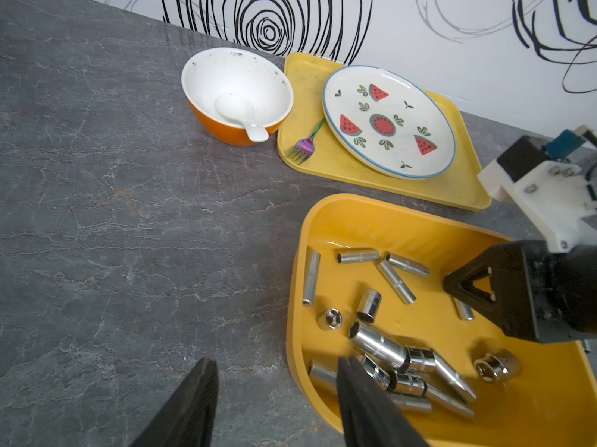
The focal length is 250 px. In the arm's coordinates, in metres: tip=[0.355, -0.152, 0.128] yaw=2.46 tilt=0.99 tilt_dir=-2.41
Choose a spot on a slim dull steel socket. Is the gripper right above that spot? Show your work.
Slim dull steel socket: at (389, 273)
Where the gripper would land: (239, 371)
Gap right in the image ≈ 0.147 m
Gap up in the image ≈ 0.083 m
Image right, in the arm's axes = (cos(yaw), sin(yaw)) = (cos(2.46), sin(2.46)) = (-0.777, 0.630)
Image up, in the arm's axes = (-sin(yaw), cos(yaw)) = (-0.630, -0.777)
Move = gap right * image right + gap up * image up = 0.147 * (-0.777, 0.630) + 0.083 * (-0.630, -0.777) = (-0.167, 0.028) m
Goal = tip + move = (0.355, -0.152) + (-0.167, 0.028) = (0.188, -0.124) m
Distance to move = sqrt((-0.167)^2 + 0.028^2) = 0.169 m
Lined up (within 0.02 m)? 0.169 >= 0.02, so no
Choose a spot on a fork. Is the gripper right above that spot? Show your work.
Fork: at (302, 151)
Where the gripper would land: (239, 371)
Gap right in the image ≈ 0.060 m
Gap up in the image ≈ 0.223 m
Image right, in the arm's axes = (cos(yaw), sin(yaw)) = (cos(2.46), sin(2.46)) = (-0.777, 0.630)
Image up, in the arm's axes = (-sin(yaw), cos(yaw)) = (-0.630, -0.777)
Move = gap right * image right + gap up * image up = 0.060 * (-0.777, 0.630) + 0.223 * (-0.630, -0.777) = (-0.187, -0.135) m
Goal = tip + move = (0.355, -0.152) + (-0.187, -0.135) = (0.168, -0.287) m
Distance to move = sqrt((-0.187)^2 + (-0.135)^2) = 0.231 m
Lined up (within 0.02 m)? 0.231 >= 0.02, so no
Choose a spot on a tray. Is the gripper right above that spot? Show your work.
Tray: at (454, 188)
Where the gripper would land: (239, 371)
Gap right in the image ≈ 0.284 m
Gap up in the image ≈ 0.211 m
Image right, in the arm's axes = (cos(yaw), sin(yaw)) = (cos(2.46), sin(2.46)) = (-0.777, 0.630)
Image up, in the arm's axes = (-sin(yaw), cos(yaw)) = (-0.630, -0.777)
Move = gap right * image right + gap up * image up = 0.284 * (-0.777, 0.630) + 0.211 * (-0.630, -0.777) = (-0.354, 0.015) m
Goal = tip + move = (0.355, -0.152) + (-0.354, 0.015) = (0.001, -0.137) m
Distance to move = sqrt((-0.354)^2 + 0.015^2) = 0.354 m
Lined up (within 0.02 m)? 0.354 >= 0.02, so no
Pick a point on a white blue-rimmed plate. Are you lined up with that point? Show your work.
White blue-rimmed plate: at (387, 121)
Where the gripper would land: (239, 371)
Gap right in the image ≈ 0.195 m
Gap up in the image ≈ 0.305 m
Image right, in the arm's axes = (cos(yaw), sin(yaw)) = (cos(2.46), sin(2.46)) = (-0.777, 0.630)
Image up, in the arm's axes = (-sin(yaw), cos(yaw)) = (-0.630, -0.777)
Move = gap right * image right + gap up * image up = 0.195 * (-0.777, 0.630) + 0.305 * (-0.630, -0.777) = (-0.344, -0.114) m
Goal = tip + move = (0.355, -0.152) + (-0.344, -0.114) = (0.011, -0.266) m
Distance to move = sqrt((-0.344)^2 + (-0.114)^2) = 0.362 m
Lined up (within 0.02 m)? 0.362 >= 0.02, so no
